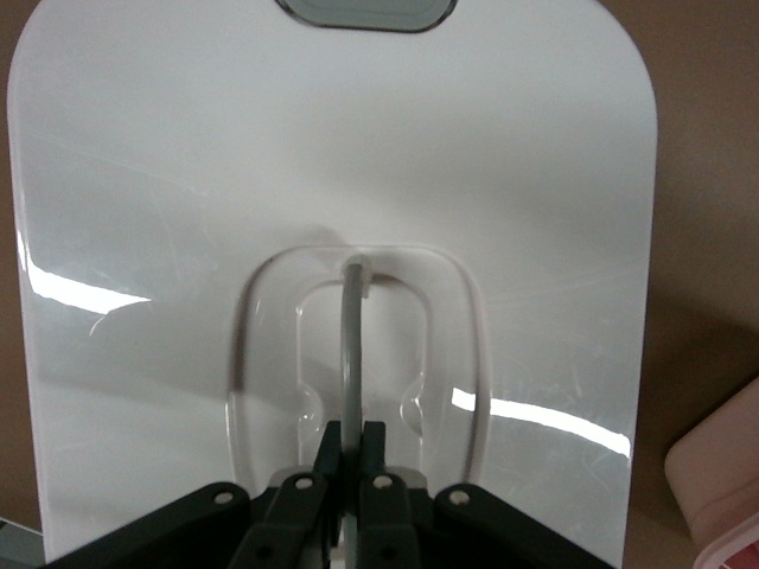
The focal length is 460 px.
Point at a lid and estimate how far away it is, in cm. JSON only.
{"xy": [332, 155], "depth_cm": 15.7}
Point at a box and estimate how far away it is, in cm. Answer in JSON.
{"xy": [718, 475], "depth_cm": 42.3}
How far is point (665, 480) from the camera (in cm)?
52.4
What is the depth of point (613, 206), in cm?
16.5
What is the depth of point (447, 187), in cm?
16.1
